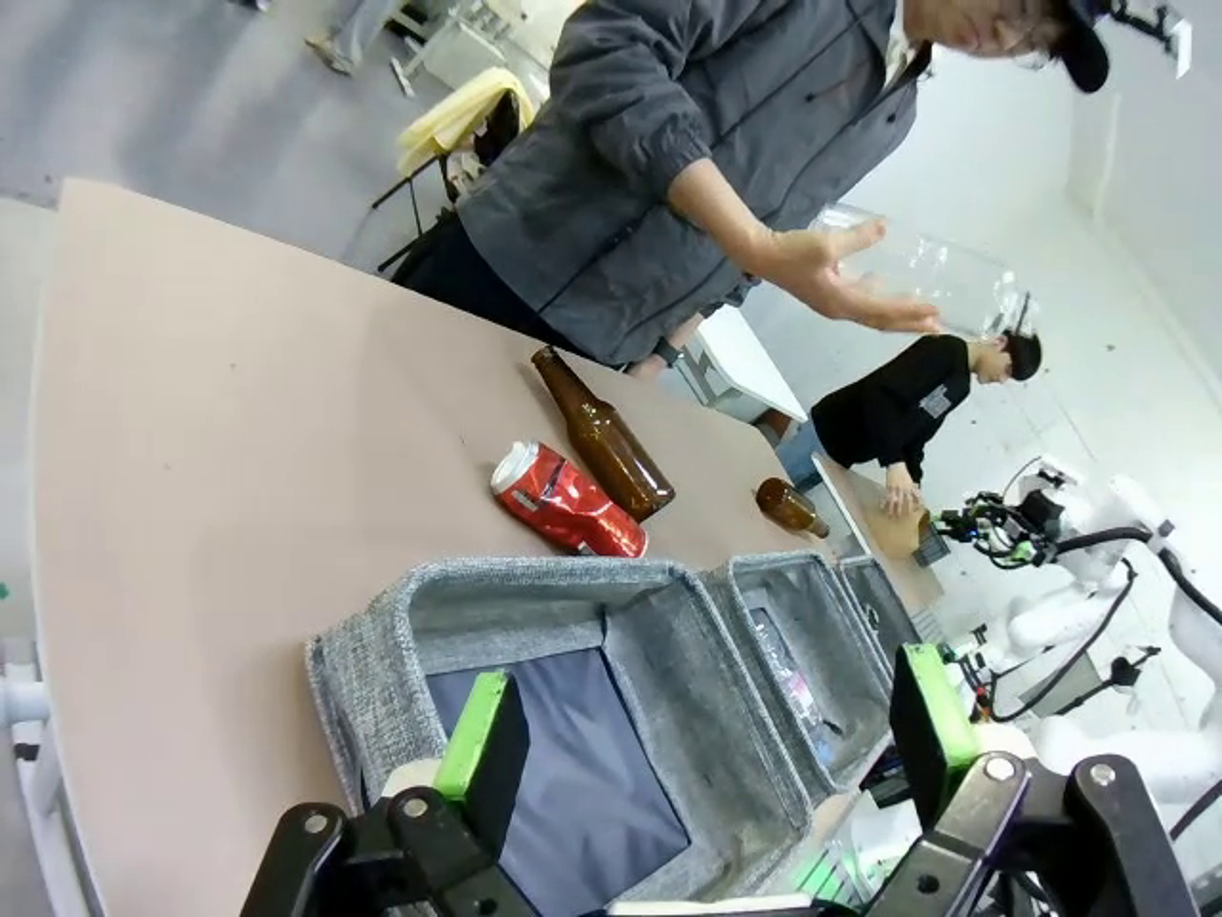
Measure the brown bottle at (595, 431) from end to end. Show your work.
Actual size: about 19.7 cm
Opposite edges: (537, 352), (656, 513)
Apparent size = sqrt((656 - 537)^2 + (513 - 352)^2) = 200 px
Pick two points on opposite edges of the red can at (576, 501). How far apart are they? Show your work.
Actual size: about 5.8 cm
Opposite edges: (548, 540), (593, 480)
Apparent size = sqrt((593 - 548)^2 + (540 - 480)^2) = 75 px
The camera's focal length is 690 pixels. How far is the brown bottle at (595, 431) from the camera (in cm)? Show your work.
Distance = focal length * actual size / apparent size = 690 * 19.7 / 200 = 68.0 cm
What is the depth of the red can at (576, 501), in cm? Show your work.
Distance = focal length * actual size / apparent size = 690 * 5.8 / 75 = 53.4 cm
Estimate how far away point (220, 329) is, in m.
0.370
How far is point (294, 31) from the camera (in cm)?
288.0
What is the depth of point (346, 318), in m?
0.479
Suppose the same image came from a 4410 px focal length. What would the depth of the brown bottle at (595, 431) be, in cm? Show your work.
Distance = focal length * actual size / apparent size = 4410 * 19.7 / 200 = 434.4 cm
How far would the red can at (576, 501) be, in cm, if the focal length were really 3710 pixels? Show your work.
Distance = focal length * actual size / apparent size = 3710 * 5.8 / 75 = 286.9 cm
